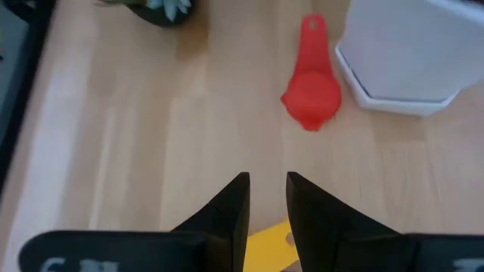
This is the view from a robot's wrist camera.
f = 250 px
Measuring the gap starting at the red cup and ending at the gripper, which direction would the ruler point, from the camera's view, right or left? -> left
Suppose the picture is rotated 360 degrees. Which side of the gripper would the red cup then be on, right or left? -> right
